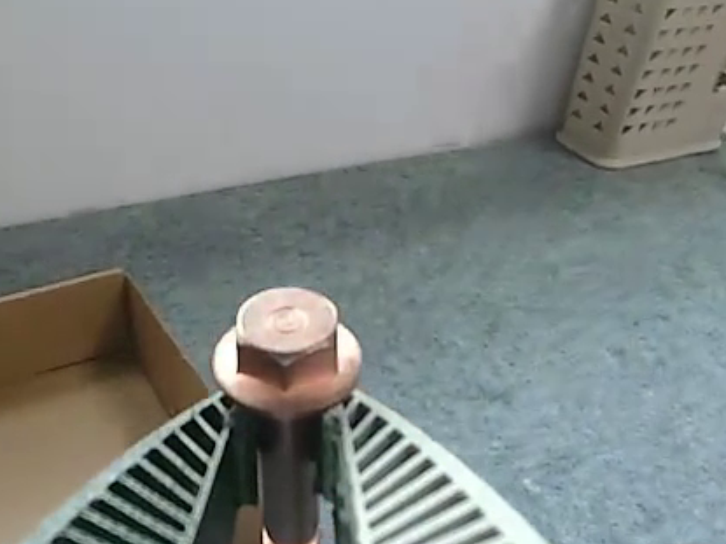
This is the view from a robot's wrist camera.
How far off is the copper bolt @ (289, 460) from whoever took this picture?
A: 4.7 inches
B: 2.3 inches
C: 1.1 inches
A
Tell me the depth offset from pixel (607, 336) to the beige slotted basket @ (677, 41).
A: 3.4 inches
B: 7.4 inches
B
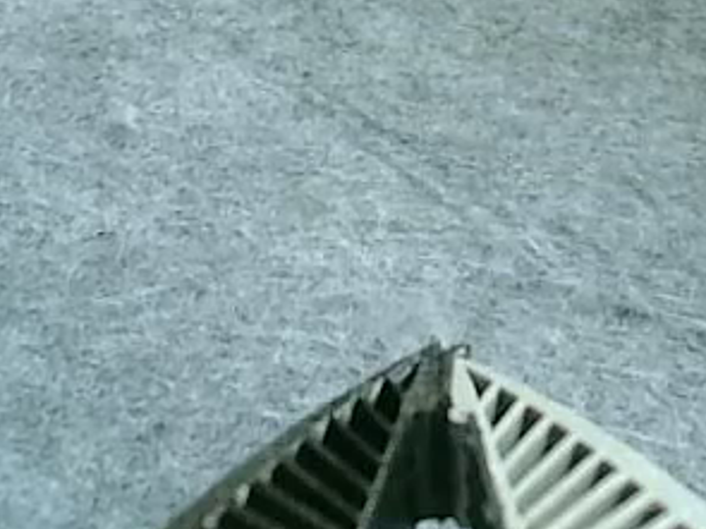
How far off is pixel (125, 84) from whoever took this picture?
A: 37.3 inches
B: 19.1 inches
C: 9.8 inches
C
